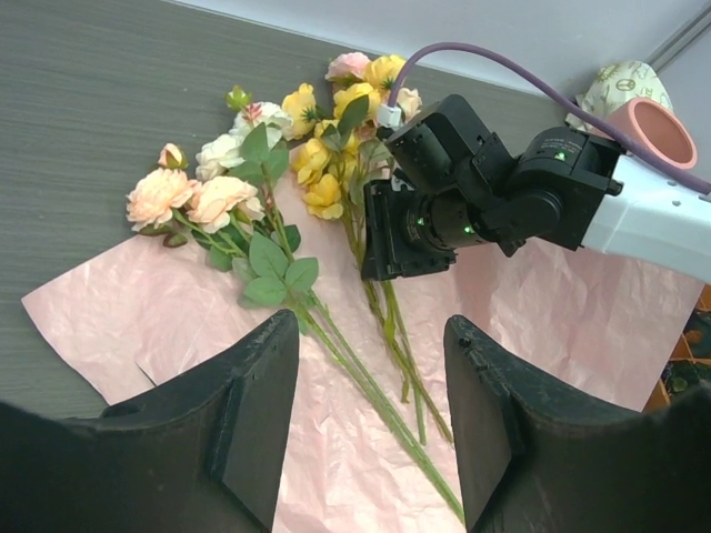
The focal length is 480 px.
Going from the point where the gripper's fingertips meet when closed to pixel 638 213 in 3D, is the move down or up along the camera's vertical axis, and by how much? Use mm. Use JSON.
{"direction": "up", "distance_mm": 53}

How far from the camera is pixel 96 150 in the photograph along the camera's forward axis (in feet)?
1.698

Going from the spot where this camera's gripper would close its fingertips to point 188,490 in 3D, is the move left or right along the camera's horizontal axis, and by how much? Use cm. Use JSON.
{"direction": "left", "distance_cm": 2.7}

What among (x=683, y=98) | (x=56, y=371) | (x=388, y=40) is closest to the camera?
(x=56, y=371)

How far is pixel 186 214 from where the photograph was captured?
490mm

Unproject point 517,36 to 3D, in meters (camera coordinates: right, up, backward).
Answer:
(0.280, 0.398, -0.815)

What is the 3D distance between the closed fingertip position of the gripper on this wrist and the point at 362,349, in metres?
0.381

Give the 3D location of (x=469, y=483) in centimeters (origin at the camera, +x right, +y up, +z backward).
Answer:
(2.6, -4.9, -10.7)

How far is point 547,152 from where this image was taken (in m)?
0.329

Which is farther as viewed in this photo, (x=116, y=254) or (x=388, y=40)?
(x=388, y=40)

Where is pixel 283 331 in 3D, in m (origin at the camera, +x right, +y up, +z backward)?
(-0.019, -0.017, -0.128)

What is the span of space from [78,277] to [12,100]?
0.218m

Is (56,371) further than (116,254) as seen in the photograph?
No

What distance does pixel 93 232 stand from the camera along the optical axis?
1.564ft

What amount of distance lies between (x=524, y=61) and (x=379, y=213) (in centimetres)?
58.5

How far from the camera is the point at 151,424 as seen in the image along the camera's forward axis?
6.6cm

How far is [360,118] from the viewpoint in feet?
1.777

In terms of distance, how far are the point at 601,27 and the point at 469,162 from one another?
68.0cm

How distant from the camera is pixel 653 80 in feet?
2.660

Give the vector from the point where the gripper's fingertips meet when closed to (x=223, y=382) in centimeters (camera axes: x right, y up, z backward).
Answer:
(-2.9, -0.3, 5.8)

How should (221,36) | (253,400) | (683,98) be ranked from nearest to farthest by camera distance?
(253,400) → (221,36) → (683,98)

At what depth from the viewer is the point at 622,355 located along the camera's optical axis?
48.3cm

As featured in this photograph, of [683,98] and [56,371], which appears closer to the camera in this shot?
[56,371]

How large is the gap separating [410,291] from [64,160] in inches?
15.65

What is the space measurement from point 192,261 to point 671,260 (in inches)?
16.48

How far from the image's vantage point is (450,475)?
0.490 meters
